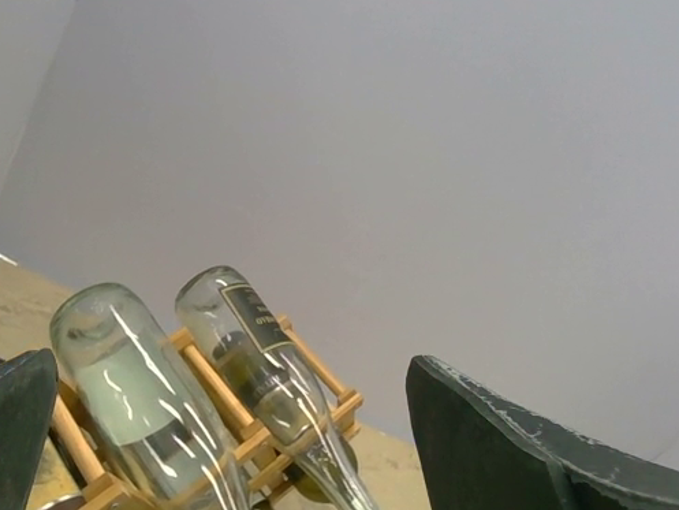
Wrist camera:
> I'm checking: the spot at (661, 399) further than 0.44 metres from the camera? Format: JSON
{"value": true}
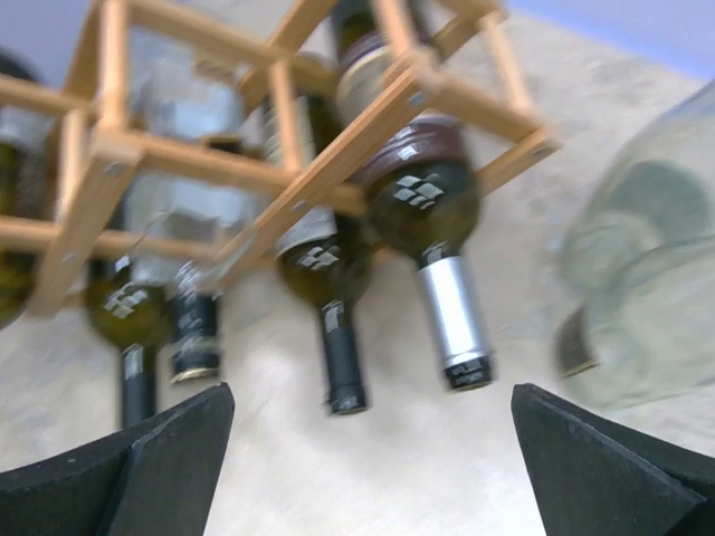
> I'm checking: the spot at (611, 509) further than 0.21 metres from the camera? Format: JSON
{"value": false}
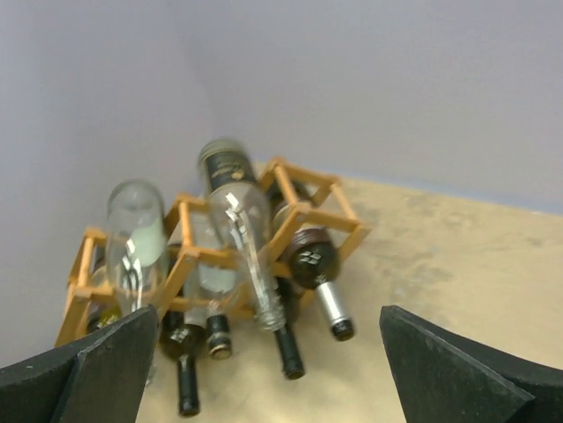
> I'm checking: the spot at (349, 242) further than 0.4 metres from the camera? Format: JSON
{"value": true}
